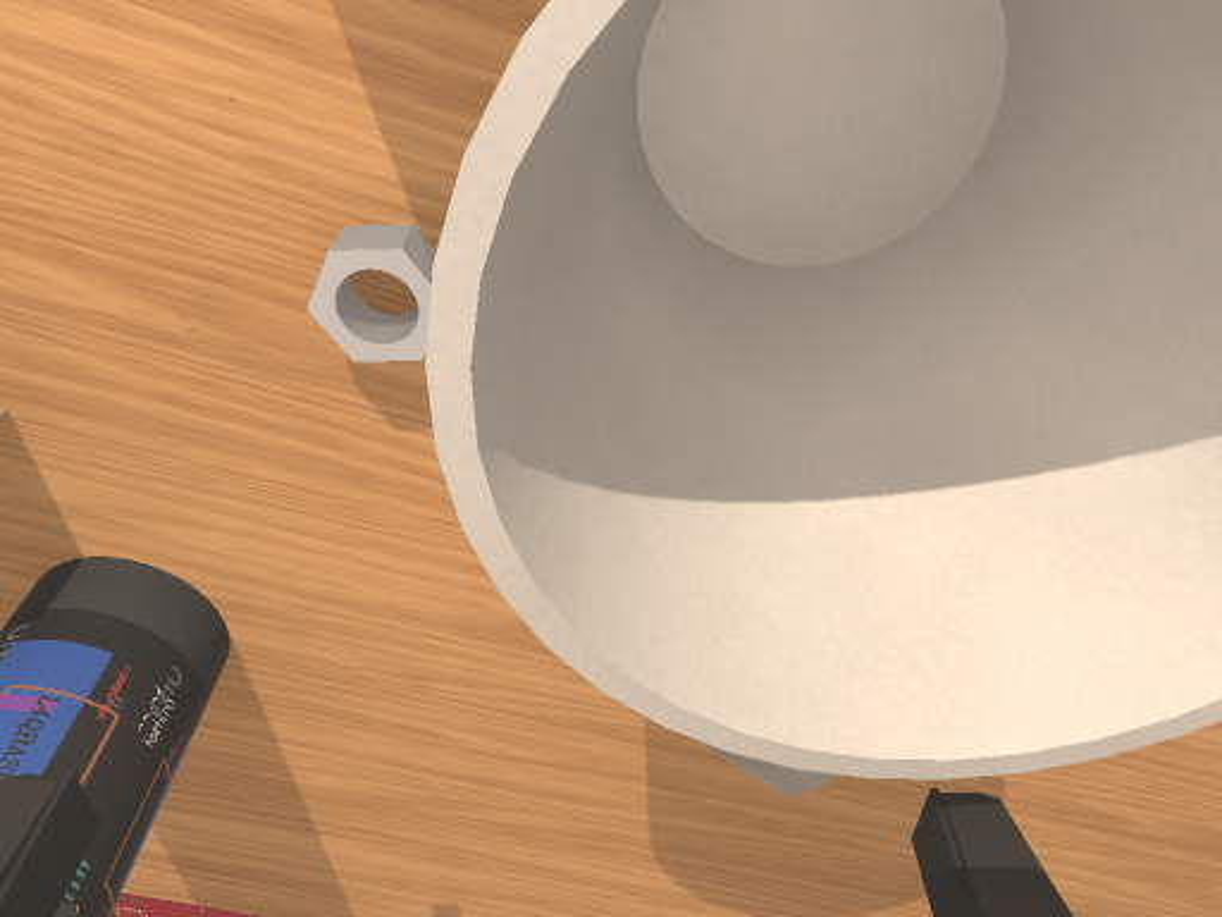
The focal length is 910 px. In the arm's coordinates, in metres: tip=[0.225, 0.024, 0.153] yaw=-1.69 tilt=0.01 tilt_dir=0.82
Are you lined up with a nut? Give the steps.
Nut: pixel (354, 311)
Where the gripper would land: (549, 426)
Offset right in the picture ~ -0.031 m
Offset up in the picture ~ 0.024 m
Picture right, in the arm's axes = (cos(yaw), sin(yaw)) = (cos(-1.69), sin(-1.69)) = (-0.119, -0.993)
Picture up, in the arm's axes = (-sin(yaw), cos(yaw)) = (0.993, -0.119)
Move = offset right * picture right + offset up * picture up = -0.031 * (-0.119, -0.993) + 0.024 * (0.993, -0.119) = (0.028, 0.028) m
Target = tip + move = (0.225, 0.024) + (0.028, 0.028) = (0.253, 0.052) m
Distance to move = sqrt(0.028**2 + 0.028**2) = 0.040 m
Lined up (within 0.02 m)? 0.040 >= 0.02, so no
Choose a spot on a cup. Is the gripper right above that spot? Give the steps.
Cup: pixel (850, 371)
Where the gripper would land: (549, 426)
Offset right in the picture ~ 0.044 m
Offset up in the picture ~ 0.030 m
Picture right, in the arm's axes = (cos(yaw), sin(yaw)) = (cos(-1.69), sin(-1.69)) = (-0.119, -0.993)
Picture up, in the arm's axes = (-sin(yaw), cos(yaw)) = (0.993, -0.119)
Move = offset right * picture right + offset up * picture up = 0.044 * (-0.119, -0.993) + 0.030 * (0.993, -0.119) = (0.025, -0.047) m
Target = tip + move = (0.225, 0.024) + (0.025, -0.047) = (0.250, -0.023) m
Distance to move = sqrt(0.025**2 + (-0.047)**2) = 0.053 m
Lined up (within 0.02 m)? 0.053 >= 0.02, so no
